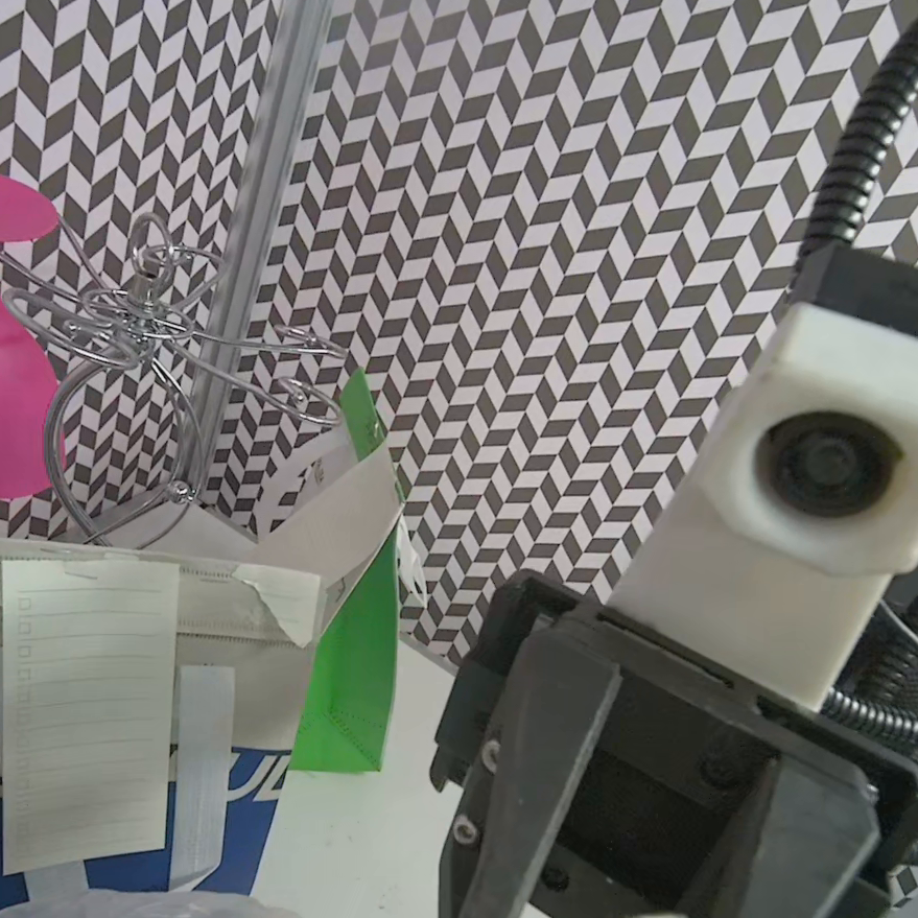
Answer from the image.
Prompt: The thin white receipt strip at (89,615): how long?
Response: 130 millimeters.

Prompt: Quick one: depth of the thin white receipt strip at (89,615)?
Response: 297 millimeters.

